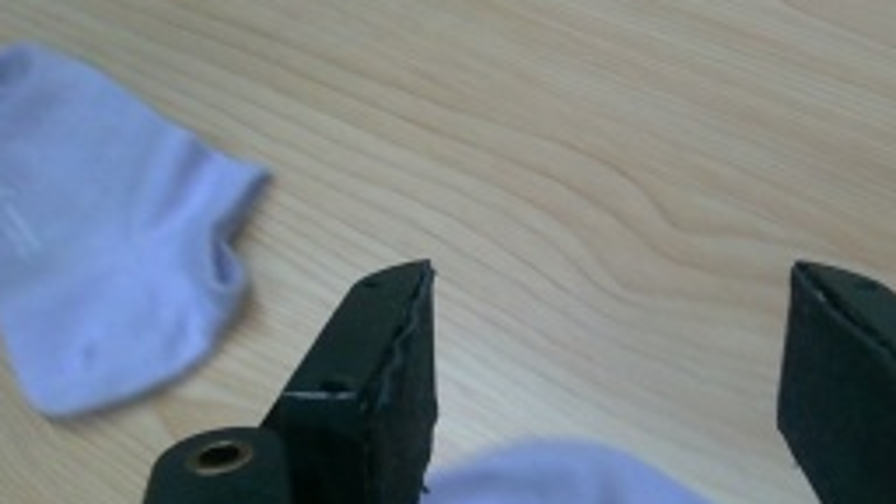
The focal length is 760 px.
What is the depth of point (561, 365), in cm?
20.4
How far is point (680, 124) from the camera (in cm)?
24.5
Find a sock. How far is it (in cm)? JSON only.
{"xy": [85, 204], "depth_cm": 25.2}
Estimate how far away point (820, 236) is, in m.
0.21
